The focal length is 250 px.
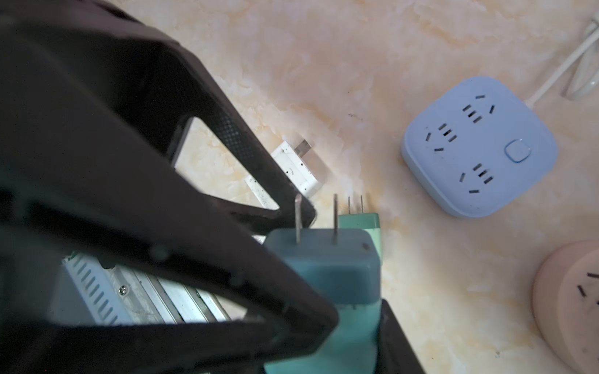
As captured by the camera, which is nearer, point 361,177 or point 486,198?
point 486,198

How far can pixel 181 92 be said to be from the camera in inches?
3.41

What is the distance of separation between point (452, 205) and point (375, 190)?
69mm

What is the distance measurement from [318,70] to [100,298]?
357 millimetres

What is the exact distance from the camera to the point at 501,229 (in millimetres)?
206

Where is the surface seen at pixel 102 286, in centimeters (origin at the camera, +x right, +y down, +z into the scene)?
(-23.2, 10.9, 31.1)

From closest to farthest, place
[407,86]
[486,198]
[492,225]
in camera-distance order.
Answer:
1. [486,198]
2. [492,225]
3. [407,86]

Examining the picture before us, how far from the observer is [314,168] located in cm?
26.2

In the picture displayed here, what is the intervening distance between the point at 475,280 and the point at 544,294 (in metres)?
0.05

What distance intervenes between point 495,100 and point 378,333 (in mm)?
214

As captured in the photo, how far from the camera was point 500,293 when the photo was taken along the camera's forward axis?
0.661ft

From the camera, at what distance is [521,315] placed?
195 mm

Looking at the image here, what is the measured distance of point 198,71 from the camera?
0.286ft

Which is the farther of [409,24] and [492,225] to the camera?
[409,24]

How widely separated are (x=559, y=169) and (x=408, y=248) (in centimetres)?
14.6

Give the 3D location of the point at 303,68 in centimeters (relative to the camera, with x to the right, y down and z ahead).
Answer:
(0.5, -12.9, 28.0)

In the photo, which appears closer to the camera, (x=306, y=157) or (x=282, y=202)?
(x=282, y=202)

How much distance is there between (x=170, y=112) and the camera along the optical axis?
89 mm

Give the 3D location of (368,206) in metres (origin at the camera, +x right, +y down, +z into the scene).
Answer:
(0.070, 0.018, 0.241)

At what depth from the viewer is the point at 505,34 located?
0.732ft

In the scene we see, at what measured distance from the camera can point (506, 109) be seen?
19.0 cm

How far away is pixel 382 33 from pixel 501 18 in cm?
11.6

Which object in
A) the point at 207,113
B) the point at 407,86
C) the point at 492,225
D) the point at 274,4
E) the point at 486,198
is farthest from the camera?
the point at 274,4
